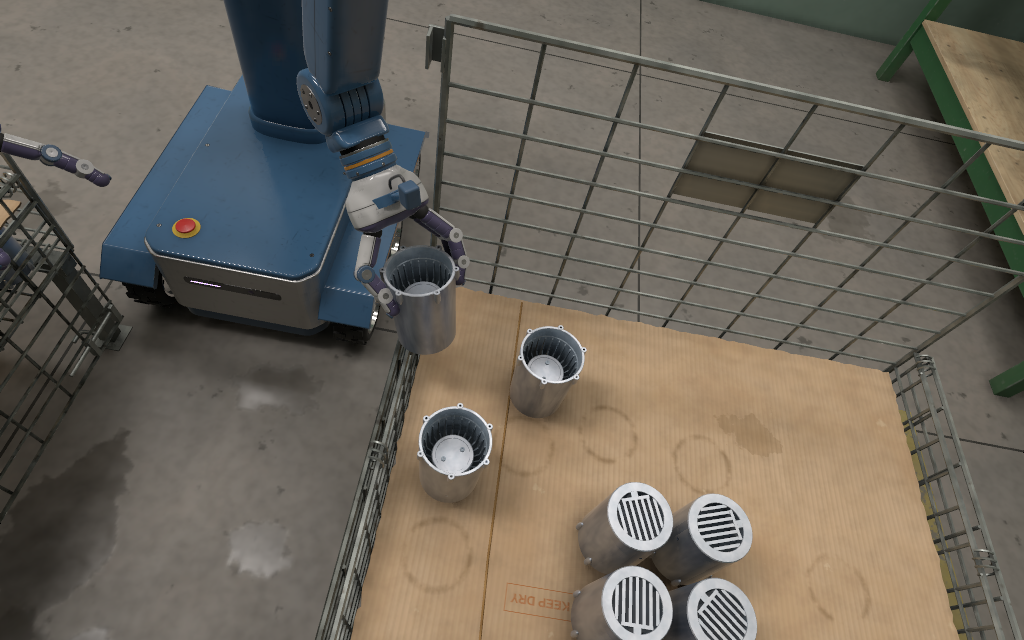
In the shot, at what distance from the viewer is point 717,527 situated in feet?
2.247

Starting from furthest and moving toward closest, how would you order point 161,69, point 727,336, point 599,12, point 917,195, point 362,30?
1. point 599,12
2. point 917,195
3. point 161,69
4. point 727,336
5. point 362,30

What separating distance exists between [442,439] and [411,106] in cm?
132.6

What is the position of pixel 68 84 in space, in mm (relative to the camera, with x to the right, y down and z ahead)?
(-1201, -638, 1614)

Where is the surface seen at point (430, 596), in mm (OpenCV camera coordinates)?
(-97, 328, 708)

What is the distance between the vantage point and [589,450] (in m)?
0.841

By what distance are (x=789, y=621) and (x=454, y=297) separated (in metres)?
0.590

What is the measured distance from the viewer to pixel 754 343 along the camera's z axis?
1.500 meters

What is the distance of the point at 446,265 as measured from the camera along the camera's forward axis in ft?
2.432

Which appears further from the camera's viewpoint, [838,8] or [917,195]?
[838,8]

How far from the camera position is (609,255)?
5.200 feet

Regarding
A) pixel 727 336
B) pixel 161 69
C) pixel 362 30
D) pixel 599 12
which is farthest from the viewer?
pixel 599 12

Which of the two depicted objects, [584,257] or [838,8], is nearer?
[584,257]

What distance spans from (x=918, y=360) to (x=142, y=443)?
1.381m

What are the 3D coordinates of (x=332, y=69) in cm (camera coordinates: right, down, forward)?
(-17.0, -23.8, 56.6)

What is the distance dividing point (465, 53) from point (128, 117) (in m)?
1.008

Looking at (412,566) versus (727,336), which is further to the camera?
(727,336)

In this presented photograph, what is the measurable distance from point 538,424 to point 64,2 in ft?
6.586

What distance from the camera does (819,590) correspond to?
0.784m

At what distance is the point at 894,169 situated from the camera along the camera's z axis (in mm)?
1994

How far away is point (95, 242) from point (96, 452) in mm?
520

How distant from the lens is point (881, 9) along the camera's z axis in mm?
2352

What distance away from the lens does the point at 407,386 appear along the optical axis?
89.9cm
